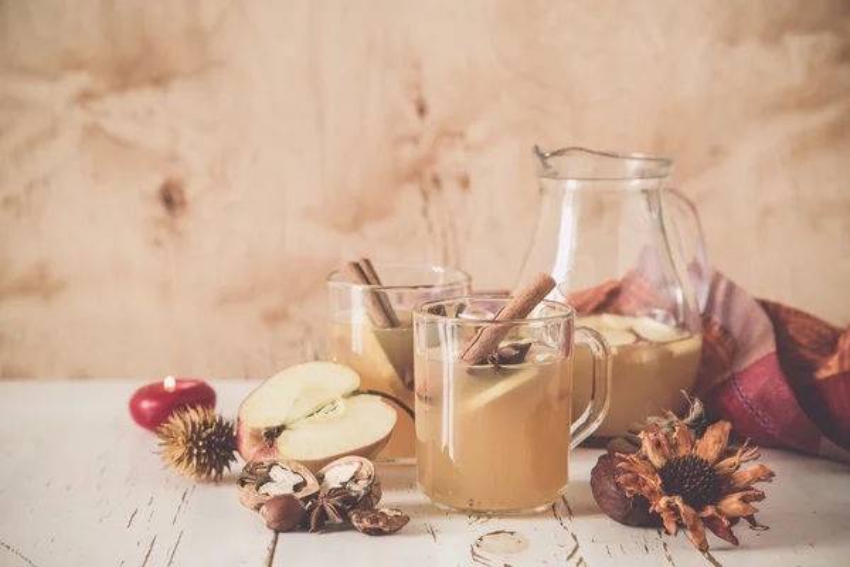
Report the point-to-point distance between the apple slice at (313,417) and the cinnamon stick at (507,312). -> about 12.6 centimeters
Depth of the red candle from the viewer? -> about 93.5 centimeters
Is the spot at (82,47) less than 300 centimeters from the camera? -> yes
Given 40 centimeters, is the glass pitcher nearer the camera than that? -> no
